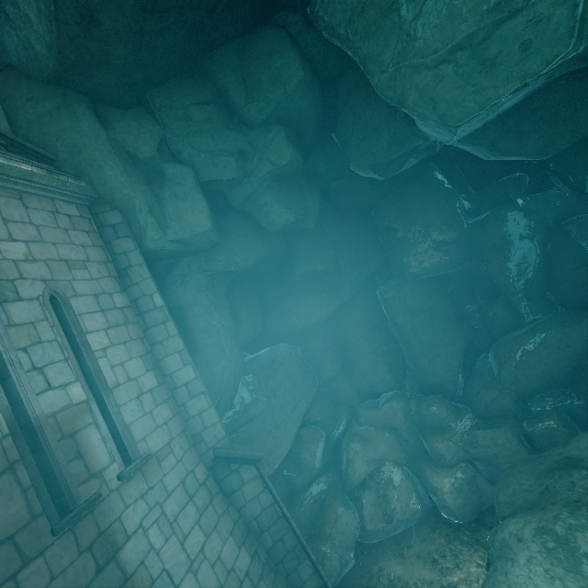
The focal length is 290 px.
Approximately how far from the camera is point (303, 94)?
22.9ft

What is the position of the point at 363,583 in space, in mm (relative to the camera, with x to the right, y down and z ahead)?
(2481, 10368, 10516)

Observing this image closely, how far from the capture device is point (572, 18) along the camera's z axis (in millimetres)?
3893

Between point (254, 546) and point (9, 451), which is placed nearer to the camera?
point (9, 451)

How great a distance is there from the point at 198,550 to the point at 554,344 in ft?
43.5

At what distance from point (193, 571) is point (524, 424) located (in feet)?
40.8

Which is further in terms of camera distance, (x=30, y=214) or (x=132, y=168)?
(x=132, y=168)

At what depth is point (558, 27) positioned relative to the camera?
159 inches

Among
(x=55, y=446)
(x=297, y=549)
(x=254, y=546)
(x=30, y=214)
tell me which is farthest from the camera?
(x=297, y=549)

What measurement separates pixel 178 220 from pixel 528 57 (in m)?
6.82

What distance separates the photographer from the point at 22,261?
14.6ft

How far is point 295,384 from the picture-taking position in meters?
11.9

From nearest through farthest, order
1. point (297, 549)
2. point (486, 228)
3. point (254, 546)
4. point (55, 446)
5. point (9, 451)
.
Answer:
1. point (9, 451)
2. point (55, 446)
3. point (254, 546)
4. point (297, 549)
5. point (486, 228)

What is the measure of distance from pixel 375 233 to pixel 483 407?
861cm

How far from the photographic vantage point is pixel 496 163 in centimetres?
1287

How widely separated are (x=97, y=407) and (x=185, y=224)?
3.98m

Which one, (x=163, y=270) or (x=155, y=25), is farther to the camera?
(x=163, y=270)

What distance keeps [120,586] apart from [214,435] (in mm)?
2436

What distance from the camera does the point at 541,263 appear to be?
1170 centimetres

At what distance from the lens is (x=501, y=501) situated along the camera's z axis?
5344 mm

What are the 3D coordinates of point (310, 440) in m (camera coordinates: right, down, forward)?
(0.67, 6.14, 12.33)

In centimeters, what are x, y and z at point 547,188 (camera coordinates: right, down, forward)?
(1059, -440, 1230)

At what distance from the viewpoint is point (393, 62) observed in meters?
5.74
